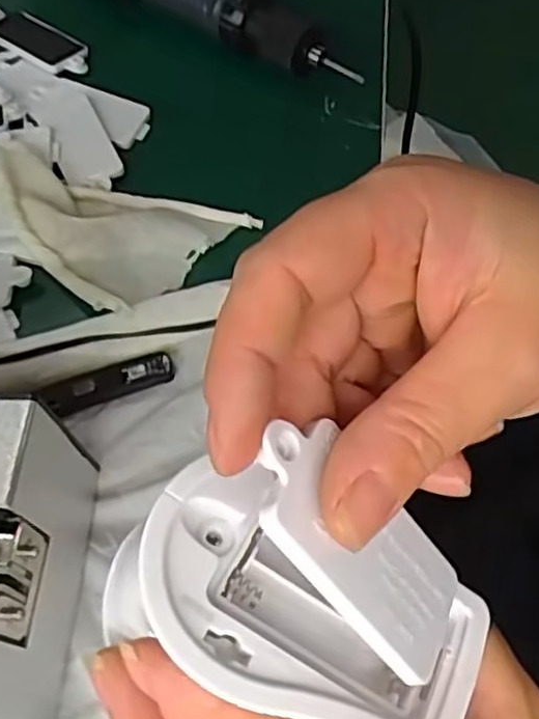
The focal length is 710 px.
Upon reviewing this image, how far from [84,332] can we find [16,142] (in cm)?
12.0

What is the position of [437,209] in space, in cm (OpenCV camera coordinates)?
(3.8, -3.4, 15.9)

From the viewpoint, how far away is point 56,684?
289 millimetres

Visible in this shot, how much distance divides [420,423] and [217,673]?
71 mm

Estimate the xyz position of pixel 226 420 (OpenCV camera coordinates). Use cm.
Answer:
(-0.9, 1.3, 14.8)

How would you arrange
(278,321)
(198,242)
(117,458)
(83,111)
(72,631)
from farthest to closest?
(83,111), (198,242), (117,458), (72,631), (278,321)

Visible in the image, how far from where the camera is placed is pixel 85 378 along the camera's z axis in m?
0.345

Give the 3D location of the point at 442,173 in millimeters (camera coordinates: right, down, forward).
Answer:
(40, -43, 161)

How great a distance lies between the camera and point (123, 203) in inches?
15.44

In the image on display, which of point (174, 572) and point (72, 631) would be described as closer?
point (174, 572)

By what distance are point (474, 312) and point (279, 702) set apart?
0.321 ft

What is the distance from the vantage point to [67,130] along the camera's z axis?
1.363 feet

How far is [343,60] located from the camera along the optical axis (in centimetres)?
40.9

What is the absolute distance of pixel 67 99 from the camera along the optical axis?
1.403ft

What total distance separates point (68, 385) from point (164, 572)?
18.9cm

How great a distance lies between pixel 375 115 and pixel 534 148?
4.681ft

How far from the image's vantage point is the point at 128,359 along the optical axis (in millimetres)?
348

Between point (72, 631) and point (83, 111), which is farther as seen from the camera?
point (83, 111)

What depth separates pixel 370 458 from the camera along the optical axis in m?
0.153

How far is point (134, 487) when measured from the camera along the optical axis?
1.061ft

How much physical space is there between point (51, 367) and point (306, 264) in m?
0.221

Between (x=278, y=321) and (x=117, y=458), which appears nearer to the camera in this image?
(x=278, y=321)

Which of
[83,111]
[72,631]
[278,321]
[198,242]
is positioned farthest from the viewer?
[83,111]
